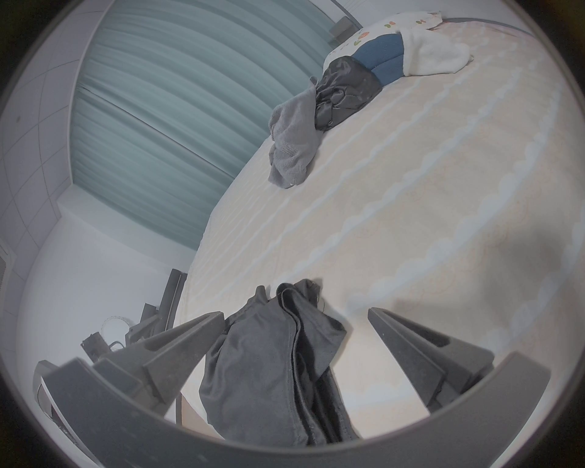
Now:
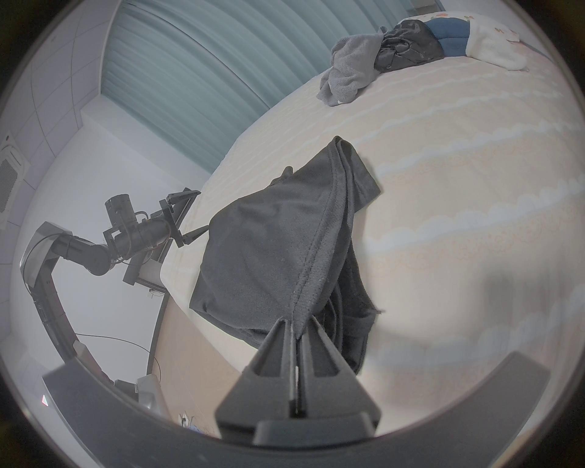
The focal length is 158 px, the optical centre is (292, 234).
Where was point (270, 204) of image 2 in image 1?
[252, 340]
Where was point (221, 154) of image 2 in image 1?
[200, 229]
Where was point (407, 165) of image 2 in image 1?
[380, 297]
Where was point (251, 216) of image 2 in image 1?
[238, 349]
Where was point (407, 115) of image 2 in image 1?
[367, 204]
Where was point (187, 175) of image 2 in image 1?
[172, 256]
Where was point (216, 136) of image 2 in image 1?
[192, 214]
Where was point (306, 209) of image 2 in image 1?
[286, 359]
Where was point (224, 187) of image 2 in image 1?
[207, 283]
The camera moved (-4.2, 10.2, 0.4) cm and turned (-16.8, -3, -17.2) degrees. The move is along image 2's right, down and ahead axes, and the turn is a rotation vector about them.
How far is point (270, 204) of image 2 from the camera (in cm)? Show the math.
Match in image 1: (252, 340)
Lens distortion: too large to triangulate
Depth ≈ 21.0 cm
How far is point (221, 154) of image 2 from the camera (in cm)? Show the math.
Match in image 1: (200, 229)
Lens distortion: too large to triangulate
Depth ≈ 199.6 cm
